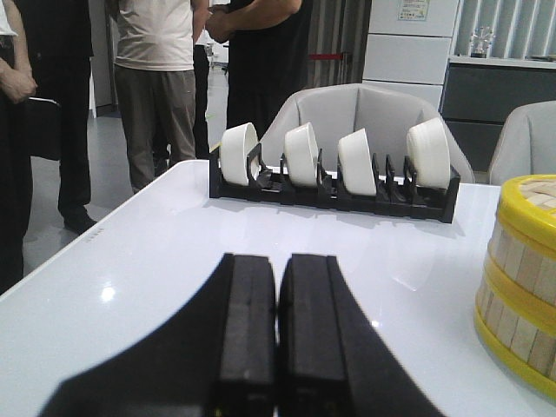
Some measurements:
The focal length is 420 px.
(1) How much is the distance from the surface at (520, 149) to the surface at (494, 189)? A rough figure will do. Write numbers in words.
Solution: nineteen centimetres
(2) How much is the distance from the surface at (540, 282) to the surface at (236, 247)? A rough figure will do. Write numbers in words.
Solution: thirty-five centimetres
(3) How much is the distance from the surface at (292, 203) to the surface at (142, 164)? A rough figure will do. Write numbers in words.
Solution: one hundred ninety-one centimetres
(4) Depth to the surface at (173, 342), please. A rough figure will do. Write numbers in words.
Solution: seven centimetres
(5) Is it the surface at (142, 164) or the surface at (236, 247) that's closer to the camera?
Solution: the surface at (236, 247)
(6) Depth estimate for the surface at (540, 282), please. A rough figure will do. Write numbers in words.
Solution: thirty-four centimetres
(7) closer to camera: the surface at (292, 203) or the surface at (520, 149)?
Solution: the surface at (292, 203)
